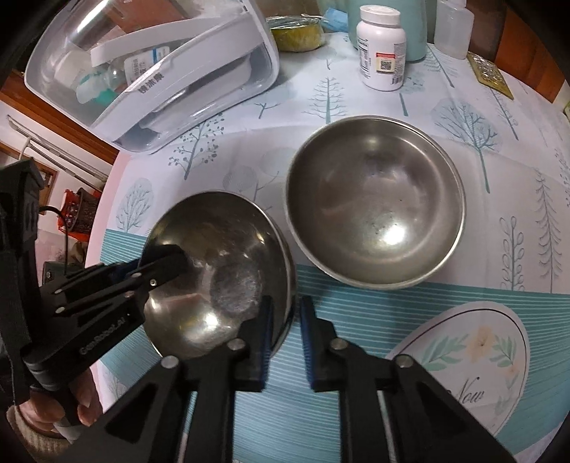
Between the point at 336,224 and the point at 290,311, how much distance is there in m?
0.06

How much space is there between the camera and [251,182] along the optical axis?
198 millimetres

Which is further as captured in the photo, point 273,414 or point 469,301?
point 273,414

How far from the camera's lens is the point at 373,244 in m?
0.12

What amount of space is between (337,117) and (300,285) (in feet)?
0.54

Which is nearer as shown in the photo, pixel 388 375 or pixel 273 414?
pixel 388 375

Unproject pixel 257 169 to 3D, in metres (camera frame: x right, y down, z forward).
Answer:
(-0.027, -0.072, 0.199)

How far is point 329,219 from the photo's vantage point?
133 mm

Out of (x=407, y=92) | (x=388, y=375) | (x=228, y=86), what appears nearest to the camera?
(x=388, y=375)

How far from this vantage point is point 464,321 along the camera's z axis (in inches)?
4.81

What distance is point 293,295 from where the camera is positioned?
4.42 inches

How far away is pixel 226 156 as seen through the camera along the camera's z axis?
0.21 m

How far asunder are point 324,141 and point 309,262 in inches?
3.53

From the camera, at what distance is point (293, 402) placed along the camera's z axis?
0.485 ft

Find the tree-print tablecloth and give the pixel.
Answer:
(499, 150)

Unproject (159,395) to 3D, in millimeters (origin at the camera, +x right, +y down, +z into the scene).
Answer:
(-39, 47, 47)

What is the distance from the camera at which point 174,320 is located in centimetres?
13.9

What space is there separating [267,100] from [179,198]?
6.07 inches
